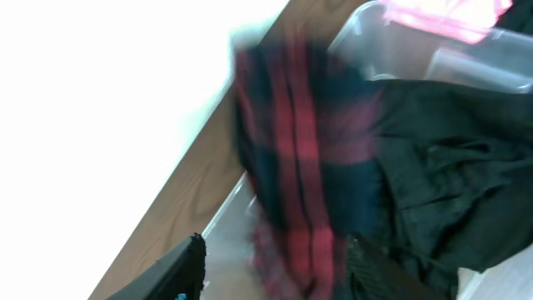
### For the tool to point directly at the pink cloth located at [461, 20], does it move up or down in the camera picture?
up

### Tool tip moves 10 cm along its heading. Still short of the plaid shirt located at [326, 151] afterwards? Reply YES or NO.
YES

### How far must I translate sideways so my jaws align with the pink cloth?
25.5 cm to the right

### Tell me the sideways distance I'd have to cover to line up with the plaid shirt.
6.9 cm to the right

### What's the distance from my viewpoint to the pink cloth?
approx. 35.2 cm

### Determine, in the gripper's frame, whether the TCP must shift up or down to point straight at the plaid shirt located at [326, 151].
down

